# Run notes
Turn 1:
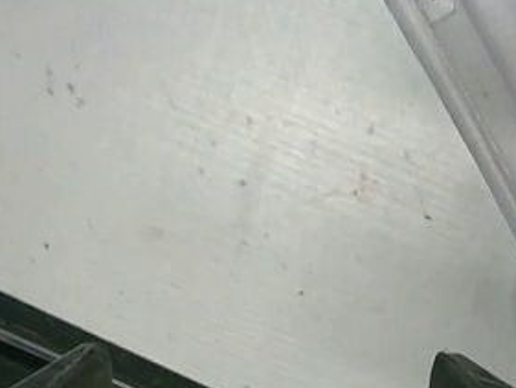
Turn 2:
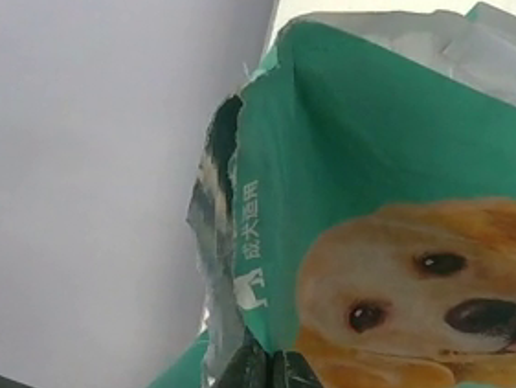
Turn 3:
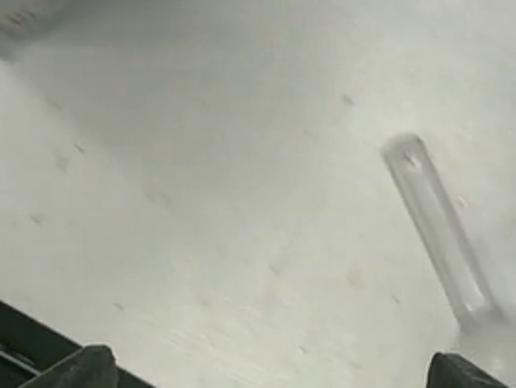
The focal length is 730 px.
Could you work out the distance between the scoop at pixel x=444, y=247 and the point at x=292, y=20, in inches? 6.7 inches
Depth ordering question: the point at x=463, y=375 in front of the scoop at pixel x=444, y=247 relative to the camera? Yes
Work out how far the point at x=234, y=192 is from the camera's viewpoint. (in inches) 18.5 inches
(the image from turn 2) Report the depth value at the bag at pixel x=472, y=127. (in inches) 6.8 inches
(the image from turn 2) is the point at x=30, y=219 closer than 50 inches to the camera Yes
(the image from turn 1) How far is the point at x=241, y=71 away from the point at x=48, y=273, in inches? 5.8 inches
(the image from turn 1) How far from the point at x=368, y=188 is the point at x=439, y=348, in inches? 3.0 inches
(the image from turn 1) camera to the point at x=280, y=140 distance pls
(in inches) 11.9 inches
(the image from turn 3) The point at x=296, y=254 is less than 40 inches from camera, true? Yes
